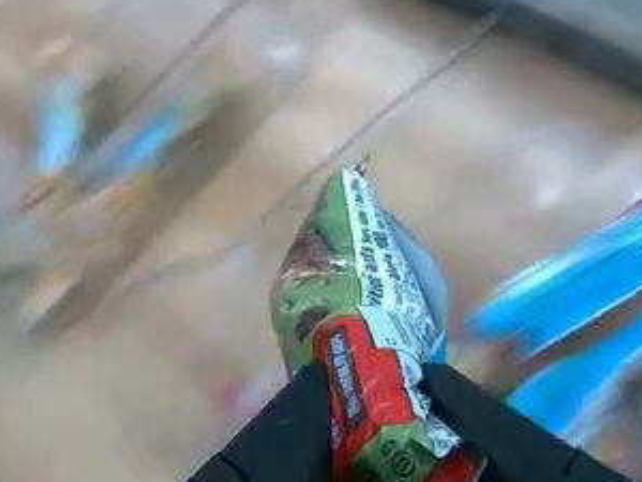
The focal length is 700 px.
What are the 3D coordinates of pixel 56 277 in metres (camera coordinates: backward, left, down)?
(-0.357, 0.136, 0.019)

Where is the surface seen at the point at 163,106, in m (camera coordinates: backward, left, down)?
(-0.409, 0.091, -0.077)

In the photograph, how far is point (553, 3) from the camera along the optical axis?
0.384 m

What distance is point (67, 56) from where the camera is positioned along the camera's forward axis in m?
0.441

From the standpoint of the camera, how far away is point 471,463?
0.076 meters

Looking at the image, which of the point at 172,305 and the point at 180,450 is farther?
the point at 172,305

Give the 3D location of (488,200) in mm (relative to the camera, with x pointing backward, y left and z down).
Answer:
(-346, -83, -20)

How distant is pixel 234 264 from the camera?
35.3 centimetres

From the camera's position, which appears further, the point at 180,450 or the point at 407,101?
the point at 407,101

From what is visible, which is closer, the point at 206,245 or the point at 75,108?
the point at 206,245

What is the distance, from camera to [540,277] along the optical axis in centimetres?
28.7

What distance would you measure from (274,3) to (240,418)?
255 millimetres

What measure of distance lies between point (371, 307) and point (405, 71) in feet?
0.988

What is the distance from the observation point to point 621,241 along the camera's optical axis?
29.2cm

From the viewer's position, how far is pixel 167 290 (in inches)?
13.86

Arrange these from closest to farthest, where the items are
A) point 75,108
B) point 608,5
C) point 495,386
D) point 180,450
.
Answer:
point 495,386 < point 180,450 < point 608,5 < point 75,108

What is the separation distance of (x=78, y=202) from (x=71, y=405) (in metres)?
0.114

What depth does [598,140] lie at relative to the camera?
0.351 metres

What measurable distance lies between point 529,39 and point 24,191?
0.962 feet

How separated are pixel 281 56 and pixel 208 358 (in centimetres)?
18.4

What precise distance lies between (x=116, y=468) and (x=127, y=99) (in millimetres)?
214

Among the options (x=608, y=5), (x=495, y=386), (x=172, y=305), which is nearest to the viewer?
(x=495, y=386)

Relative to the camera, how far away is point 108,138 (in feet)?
1.325
